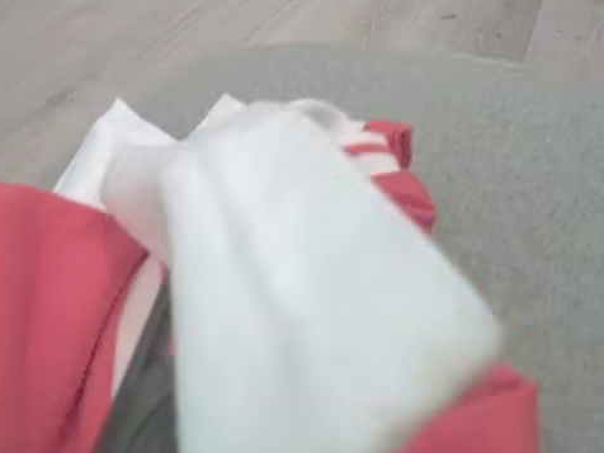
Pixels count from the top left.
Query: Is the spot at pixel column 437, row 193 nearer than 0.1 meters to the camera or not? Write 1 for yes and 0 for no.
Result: 0
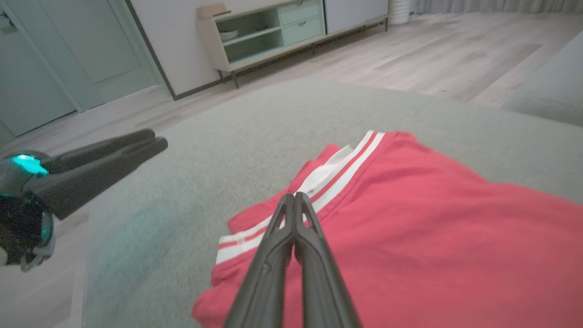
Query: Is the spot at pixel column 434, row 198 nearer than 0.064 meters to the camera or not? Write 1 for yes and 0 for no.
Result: 0
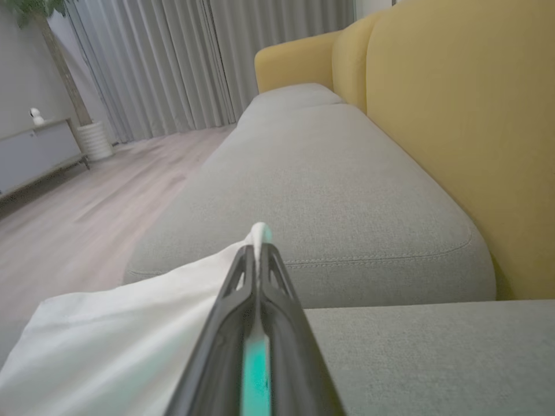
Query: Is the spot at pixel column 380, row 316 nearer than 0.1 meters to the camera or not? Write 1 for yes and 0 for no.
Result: 0
